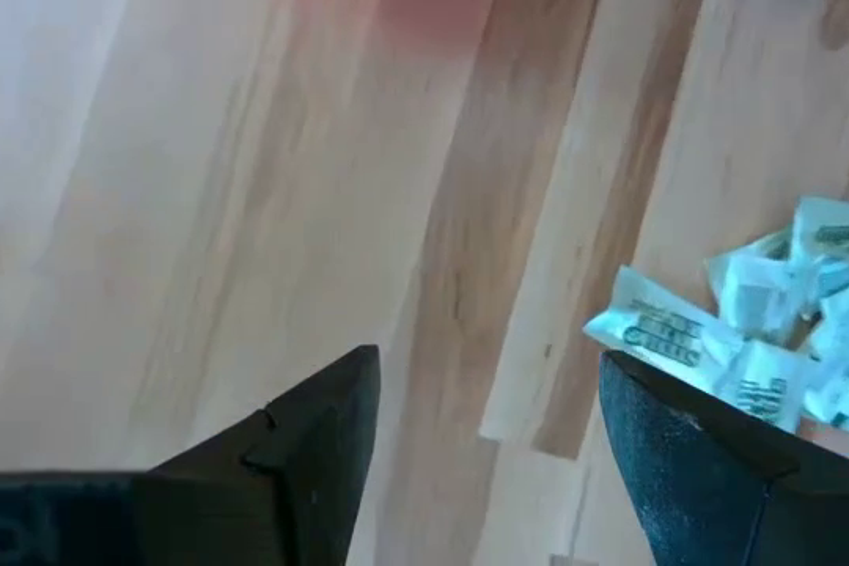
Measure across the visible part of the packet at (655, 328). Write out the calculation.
True size: about 5.7 cm
Endpoints: (610, 302), (725, 369)
Apparent size = sqrt((725 - 610)^2 + (369 - 302)^2) = 133 px
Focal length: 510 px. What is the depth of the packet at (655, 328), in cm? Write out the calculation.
Depth = focal length * true size / apparent size = 510 * 5.7 / 133 = 21.9 cm
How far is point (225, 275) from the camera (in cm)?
19.3
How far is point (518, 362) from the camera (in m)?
0.207
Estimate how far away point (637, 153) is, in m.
0.214
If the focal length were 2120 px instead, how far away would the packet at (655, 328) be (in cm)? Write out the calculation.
Depth = focal length * true size / apparent size = 2120 * 5.7 / 133 = 90.9 cm
